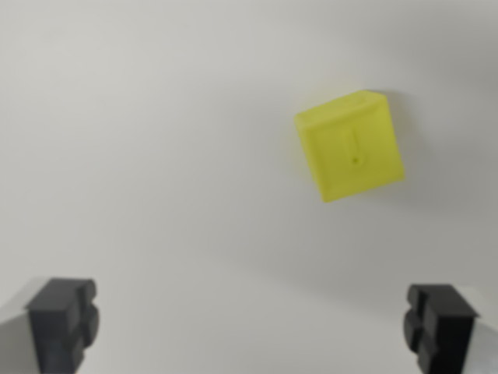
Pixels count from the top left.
To grasp the yellow cube at (346, 134), the gripper must open about 6 centimetres.
